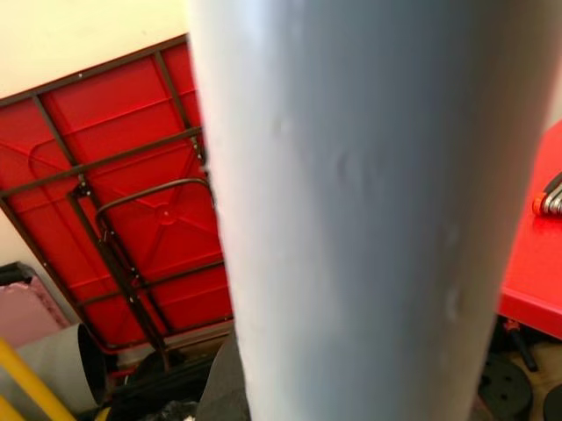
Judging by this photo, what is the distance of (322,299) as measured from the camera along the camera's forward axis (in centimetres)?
5.1

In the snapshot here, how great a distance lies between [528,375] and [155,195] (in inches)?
40.72

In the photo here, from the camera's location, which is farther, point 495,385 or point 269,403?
point 495,385

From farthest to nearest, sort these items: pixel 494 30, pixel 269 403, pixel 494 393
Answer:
pixel 494 393
pixel 269 403
pixel 494 30

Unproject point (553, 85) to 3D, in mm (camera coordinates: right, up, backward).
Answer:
(64, 28, -82)

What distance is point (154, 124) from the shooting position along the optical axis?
87.3 centimetres

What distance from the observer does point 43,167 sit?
89.6 centimetres

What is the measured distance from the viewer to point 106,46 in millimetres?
819

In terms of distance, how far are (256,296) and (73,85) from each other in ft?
3.195

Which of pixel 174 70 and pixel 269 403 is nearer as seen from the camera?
pixel 269 403

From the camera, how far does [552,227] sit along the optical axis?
36.4cm

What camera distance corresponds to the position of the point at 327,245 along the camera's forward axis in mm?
48

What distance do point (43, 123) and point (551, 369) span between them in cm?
137.9

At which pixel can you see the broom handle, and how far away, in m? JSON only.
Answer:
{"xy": [342, 211], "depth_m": 0.045}

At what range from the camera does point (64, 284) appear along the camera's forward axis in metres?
1.000

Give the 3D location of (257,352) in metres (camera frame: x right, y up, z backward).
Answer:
(-0.004, -0.025, -0.061)

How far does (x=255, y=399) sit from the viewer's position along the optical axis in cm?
6.4

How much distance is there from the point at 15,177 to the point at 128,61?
42.3 cm
